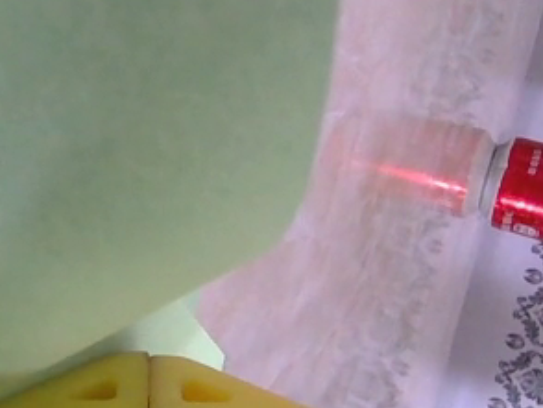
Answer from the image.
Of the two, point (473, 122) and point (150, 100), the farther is point (473, 122).
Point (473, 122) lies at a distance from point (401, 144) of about 0.162 m.
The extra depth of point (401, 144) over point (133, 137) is 0.176 m.
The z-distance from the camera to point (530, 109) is 0.669 m.
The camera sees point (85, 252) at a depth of 0.070 m.
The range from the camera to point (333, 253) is 0.197 m.
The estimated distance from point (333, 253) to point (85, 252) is 0.132 m.
